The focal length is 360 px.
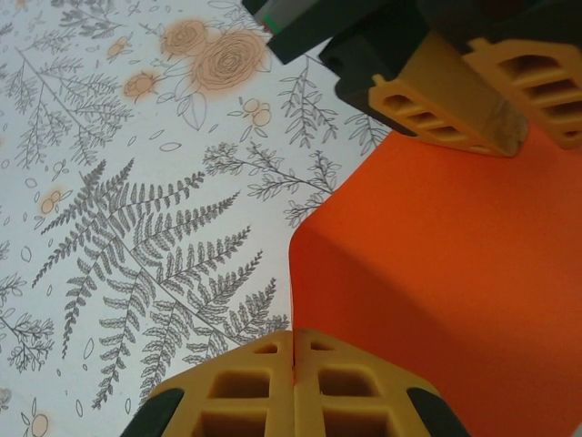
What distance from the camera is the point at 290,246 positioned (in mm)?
142

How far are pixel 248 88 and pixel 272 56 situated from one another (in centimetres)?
2.2

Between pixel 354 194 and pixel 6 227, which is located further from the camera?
pixel 6 227

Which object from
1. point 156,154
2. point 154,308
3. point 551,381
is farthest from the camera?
point 156,154

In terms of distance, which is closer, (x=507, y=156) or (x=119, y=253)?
(x=507, y=156)

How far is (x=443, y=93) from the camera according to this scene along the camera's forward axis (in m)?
0.106

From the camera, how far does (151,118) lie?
0.637 ft

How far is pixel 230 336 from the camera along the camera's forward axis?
0.443ft

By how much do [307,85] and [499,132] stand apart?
8.7 centimetres

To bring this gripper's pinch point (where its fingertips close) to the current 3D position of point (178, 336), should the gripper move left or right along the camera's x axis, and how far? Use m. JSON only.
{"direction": "left", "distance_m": 0.045}

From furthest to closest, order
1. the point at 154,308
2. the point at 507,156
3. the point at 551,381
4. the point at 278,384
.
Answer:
the point at 154,308, the point at 507,156, the point at 551,381, the point at 278,384

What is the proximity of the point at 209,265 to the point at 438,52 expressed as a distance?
4.42 inches

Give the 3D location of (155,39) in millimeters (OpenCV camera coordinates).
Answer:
(-84, -110, 220)

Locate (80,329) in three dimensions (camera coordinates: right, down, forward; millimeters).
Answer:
(-93, 49, 156)

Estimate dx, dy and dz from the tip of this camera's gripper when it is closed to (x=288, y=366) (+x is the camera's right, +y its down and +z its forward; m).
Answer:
(-0.001, -0.004, -0.022)

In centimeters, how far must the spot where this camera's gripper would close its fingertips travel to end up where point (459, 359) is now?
5.4

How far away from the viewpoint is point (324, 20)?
0.089 m

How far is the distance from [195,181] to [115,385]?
9.1 cm

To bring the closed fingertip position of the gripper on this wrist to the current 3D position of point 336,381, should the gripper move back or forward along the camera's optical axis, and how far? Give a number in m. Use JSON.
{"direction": "back", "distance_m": 0.020}

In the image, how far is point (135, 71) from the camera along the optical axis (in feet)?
0.704

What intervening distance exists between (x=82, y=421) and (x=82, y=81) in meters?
0.196

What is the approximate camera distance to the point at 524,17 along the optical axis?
0.066 metres

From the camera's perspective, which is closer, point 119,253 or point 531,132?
point 531,132

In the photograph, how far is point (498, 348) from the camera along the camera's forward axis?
0.348ft

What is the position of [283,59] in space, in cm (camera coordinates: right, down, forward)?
(-0.3, -4.9, 11.0)

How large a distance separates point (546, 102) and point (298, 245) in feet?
0.293

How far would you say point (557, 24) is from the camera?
2.55 inches
